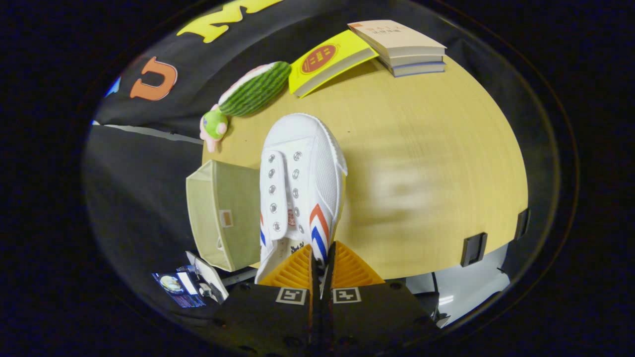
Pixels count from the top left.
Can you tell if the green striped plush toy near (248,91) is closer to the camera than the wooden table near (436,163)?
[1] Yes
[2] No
2
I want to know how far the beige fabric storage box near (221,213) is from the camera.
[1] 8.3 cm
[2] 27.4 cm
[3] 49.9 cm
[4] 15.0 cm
2
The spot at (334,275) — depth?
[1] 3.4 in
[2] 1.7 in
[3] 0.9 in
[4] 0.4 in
1
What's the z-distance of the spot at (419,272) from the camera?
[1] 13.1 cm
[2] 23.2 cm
2
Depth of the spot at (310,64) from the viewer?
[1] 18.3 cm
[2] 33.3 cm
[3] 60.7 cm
2
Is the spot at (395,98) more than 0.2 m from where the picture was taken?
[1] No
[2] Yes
2
